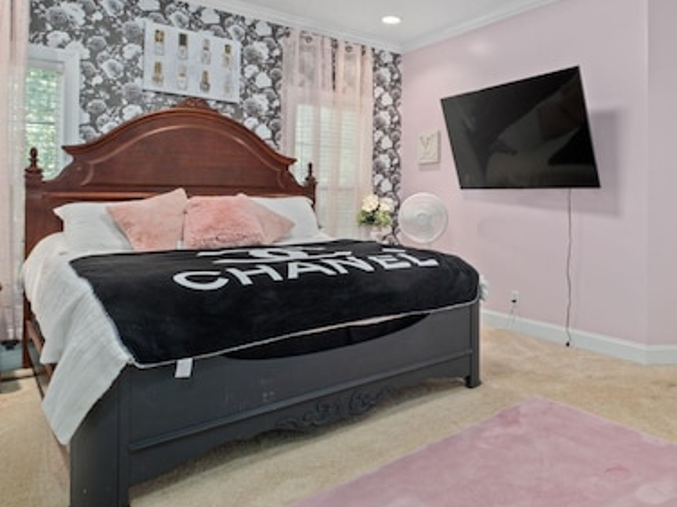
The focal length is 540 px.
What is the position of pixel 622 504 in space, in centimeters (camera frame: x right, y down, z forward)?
(101, 89, 184)

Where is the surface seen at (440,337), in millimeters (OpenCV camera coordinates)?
(568, 452, 2923)

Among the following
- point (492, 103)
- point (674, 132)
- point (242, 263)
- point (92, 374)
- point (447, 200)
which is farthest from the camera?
point (447, 200)

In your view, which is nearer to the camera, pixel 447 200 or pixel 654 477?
pixel 654 477

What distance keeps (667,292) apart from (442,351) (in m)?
1.73

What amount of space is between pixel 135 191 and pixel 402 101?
9.02 feet

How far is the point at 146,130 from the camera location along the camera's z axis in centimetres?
408

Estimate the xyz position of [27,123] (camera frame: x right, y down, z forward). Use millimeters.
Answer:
(-2033, -890, 3874)

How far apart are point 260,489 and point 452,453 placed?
784 mm

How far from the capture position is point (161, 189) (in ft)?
13.5

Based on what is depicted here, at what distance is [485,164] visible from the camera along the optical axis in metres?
4.31

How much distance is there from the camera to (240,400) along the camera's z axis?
2.31 metres

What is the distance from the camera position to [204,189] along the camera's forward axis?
14.0 feet

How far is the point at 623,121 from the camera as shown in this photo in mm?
3446

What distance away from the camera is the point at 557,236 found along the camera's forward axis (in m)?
3.97

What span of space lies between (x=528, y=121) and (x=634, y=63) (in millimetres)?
820

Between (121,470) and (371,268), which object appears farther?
(371,268)

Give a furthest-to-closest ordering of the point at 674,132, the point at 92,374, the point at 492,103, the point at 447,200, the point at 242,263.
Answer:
the point at 447,200
the point at 492,103
the point at 674,132
the point at 242,263
the point at 92,374

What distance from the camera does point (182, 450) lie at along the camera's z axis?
218cm

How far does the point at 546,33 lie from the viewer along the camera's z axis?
3.92 m

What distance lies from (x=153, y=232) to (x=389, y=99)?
287 cm

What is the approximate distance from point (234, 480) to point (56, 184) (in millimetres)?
2535
